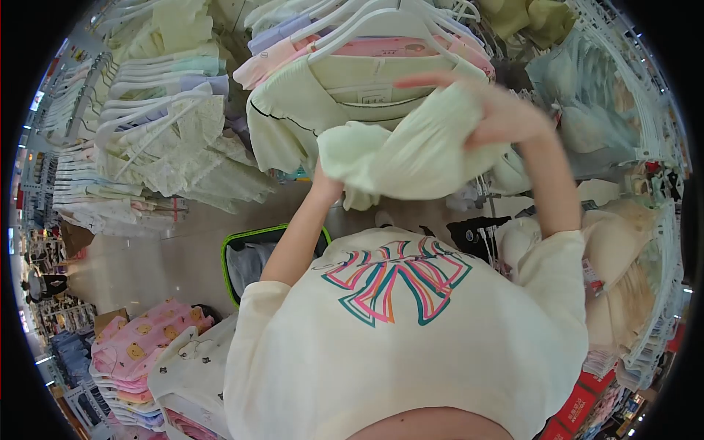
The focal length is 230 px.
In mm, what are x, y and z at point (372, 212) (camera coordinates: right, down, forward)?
(103, -95, 1295)

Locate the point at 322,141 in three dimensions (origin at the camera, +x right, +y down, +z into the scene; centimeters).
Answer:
(-4.1, -10.9, 26.5)

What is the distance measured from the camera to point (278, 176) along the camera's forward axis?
3.697ft

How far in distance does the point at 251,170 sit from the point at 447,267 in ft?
2.141

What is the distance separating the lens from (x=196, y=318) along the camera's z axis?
32.13 inches

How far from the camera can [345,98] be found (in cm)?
32.5

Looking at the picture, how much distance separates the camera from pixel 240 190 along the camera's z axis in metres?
0.713

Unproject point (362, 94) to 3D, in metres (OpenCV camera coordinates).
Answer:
(0.013, -0.222, 0.324)

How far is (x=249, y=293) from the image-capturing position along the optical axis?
30.4 centimetres

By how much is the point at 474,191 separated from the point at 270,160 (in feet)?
2.375

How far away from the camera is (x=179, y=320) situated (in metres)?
0.726

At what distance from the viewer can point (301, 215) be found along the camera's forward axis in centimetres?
32.4

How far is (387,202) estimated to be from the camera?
4.424 ft

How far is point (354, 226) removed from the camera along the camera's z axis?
1254 mm

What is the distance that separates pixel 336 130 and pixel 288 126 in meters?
0.154
